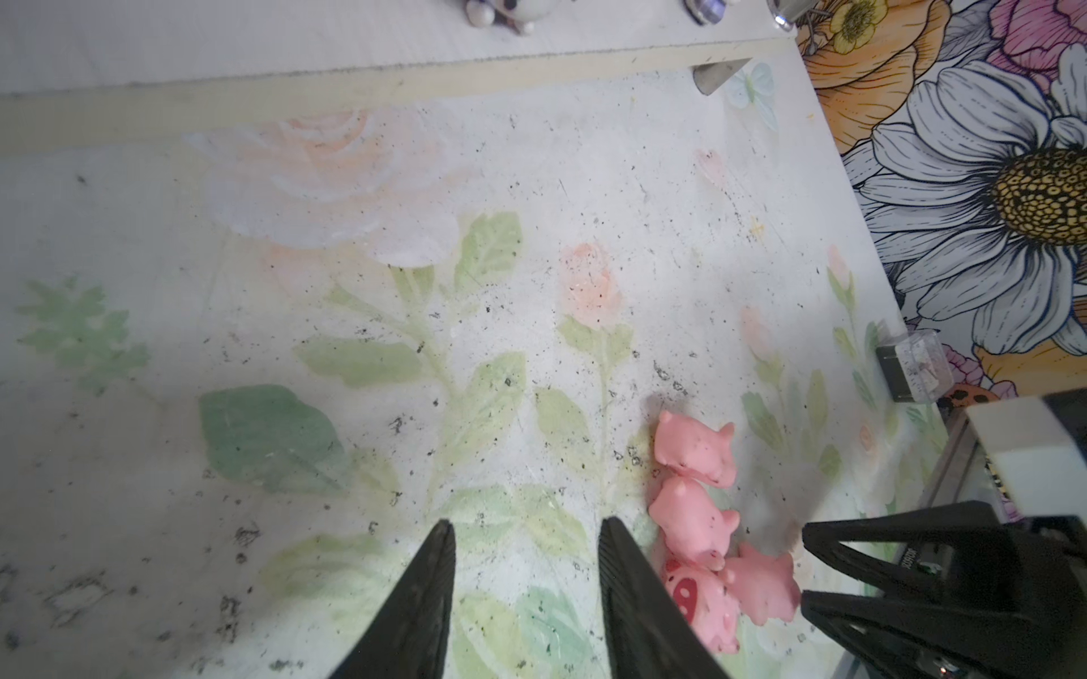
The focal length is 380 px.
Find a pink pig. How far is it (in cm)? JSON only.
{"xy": [692, 448], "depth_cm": 19.5}
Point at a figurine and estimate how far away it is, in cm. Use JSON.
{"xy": [756, 576], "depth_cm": 20.3}
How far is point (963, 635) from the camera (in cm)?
15.2
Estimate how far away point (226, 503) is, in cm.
12.3
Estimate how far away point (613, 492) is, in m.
0.197
